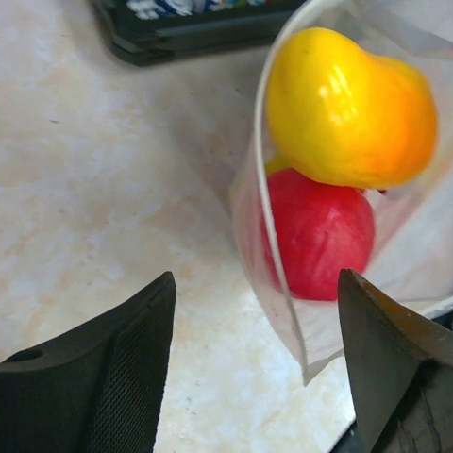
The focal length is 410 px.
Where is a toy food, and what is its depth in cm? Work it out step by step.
Position in the image: (351, 109)
Edges: (320, 181), (376, 56)
Size in the image = √((376 - 320)² + (181 - 56)²) = 137 px
Physical size ≈ 5.2 cm
Distance from the camera = focal length × physical size / size in the image = 410 × 5.2 / 137 = 15.6 cm
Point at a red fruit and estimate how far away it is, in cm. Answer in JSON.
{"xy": [321, 211], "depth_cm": 20.2}
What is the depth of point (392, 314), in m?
0.100
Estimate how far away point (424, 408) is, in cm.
7.3
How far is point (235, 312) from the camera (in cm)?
34.5
